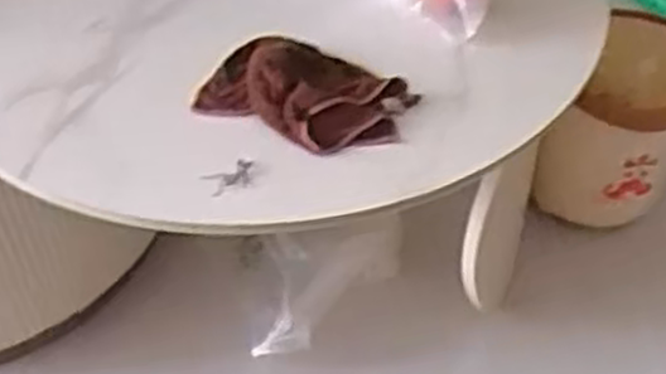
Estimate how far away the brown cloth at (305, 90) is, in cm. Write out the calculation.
Opposite edges: (211, 73), (396, 138)
True size: about 19.8 cm
Size in the image = sqrt((396 - 211)^2 + (138 - 73)^2) = 196 px
Focal length: about 950 px
Distance from the camera = focal length * true size / size in the image = 950 * 19.8 / 196 = 96.0 cm
